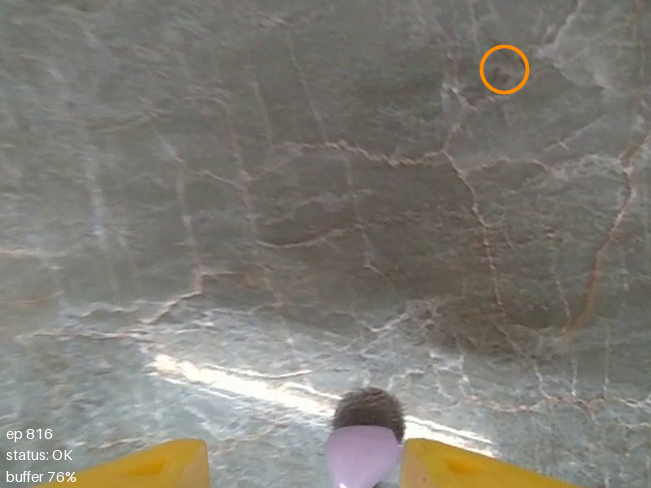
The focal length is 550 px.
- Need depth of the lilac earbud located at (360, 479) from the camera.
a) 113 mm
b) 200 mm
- a)
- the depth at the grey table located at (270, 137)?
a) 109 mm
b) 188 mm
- a)
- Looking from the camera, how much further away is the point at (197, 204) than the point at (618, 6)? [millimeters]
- 22 mm
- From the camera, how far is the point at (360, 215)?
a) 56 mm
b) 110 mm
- b)
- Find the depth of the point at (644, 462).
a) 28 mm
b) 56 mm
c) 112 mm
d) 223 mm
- c)
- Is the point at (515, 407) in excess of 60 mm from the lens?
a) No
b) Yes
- b)
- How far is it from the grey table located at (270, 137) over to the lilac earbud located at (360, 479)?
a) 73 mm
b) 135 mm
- a)
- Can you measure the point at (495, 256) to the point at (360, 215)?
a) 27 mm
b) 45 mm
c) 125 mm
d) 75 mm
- a)
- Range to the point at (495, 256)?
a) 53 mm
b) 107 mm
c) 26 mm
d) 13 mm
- b)
